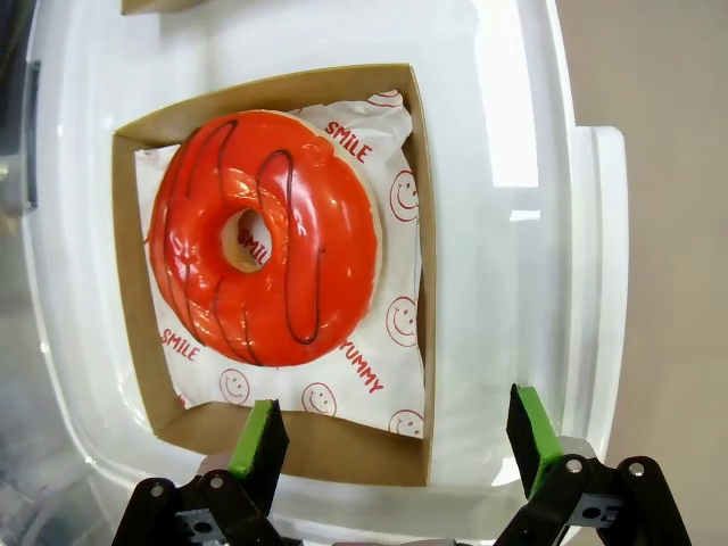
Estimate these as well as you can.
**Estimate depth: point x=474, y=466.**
16.0 centimeters.

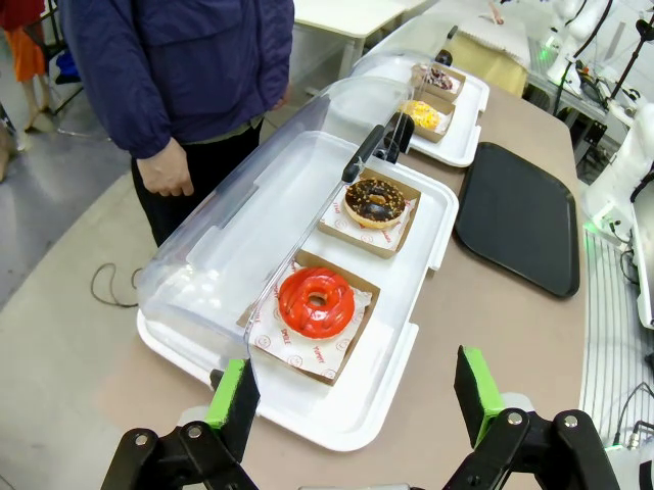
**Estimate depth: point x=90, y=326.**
124.1 centimeters.

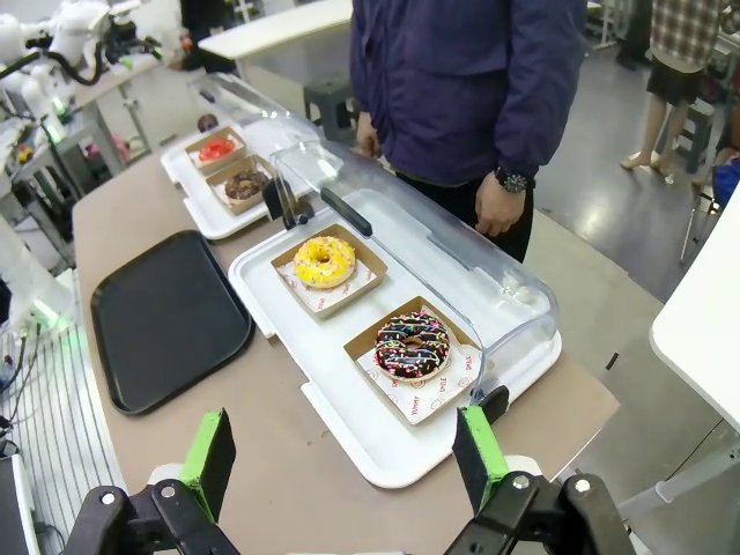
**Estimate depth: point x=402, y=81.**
65.0 centimeters.

